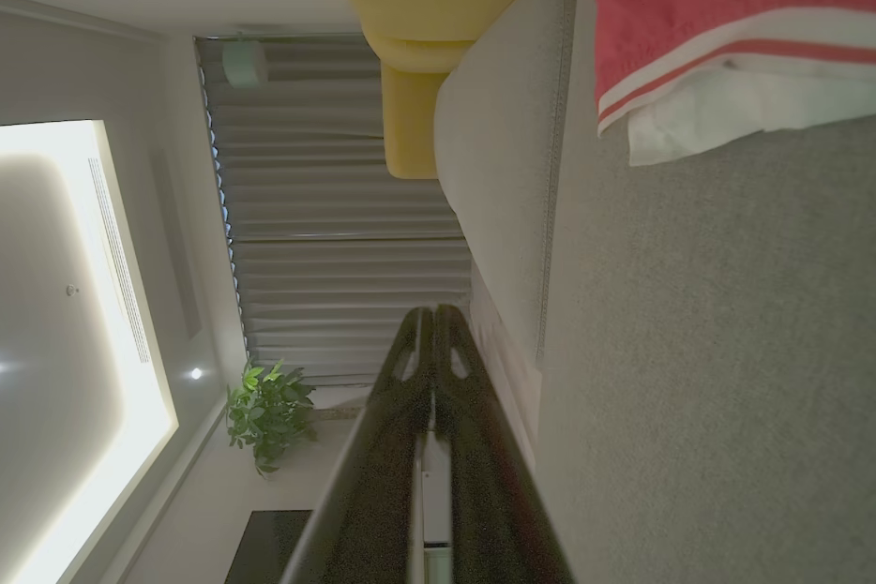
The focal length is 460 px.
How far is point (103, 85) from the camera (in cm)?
271.4
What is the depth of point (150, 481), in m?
3.172
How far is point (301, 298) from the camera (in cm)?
403.0
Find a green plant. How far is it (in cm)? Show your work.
Location: (267, 426)
Edges: (268, 372), (272, 471)
Size in the image = √((272 − 268)² + (471 − 372)²) = 99 px
Physical size ≈ 72.8 cm
Distance from the camera = focal length × physical size ÷ size in the image = 460 × 72.8 ÷ 99 = 338.3 cm
